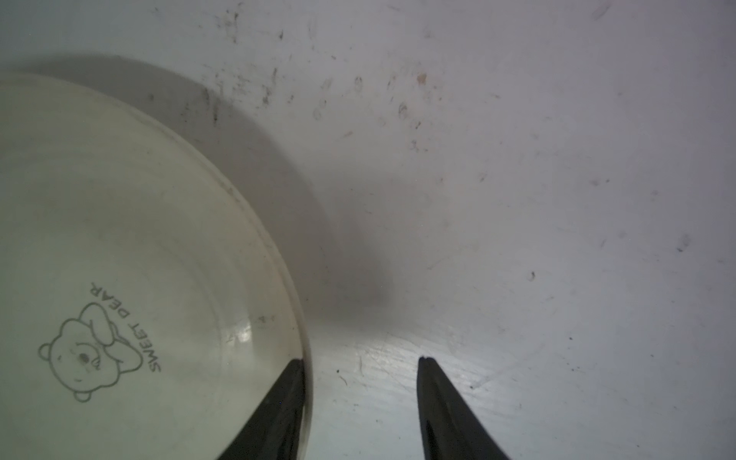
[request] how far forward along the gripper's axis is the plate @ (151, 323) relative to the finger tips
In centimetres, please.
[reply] 2.0 centimeters.
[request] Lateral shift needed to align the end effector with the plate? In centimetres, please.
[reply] Left 9.2 centimeters.
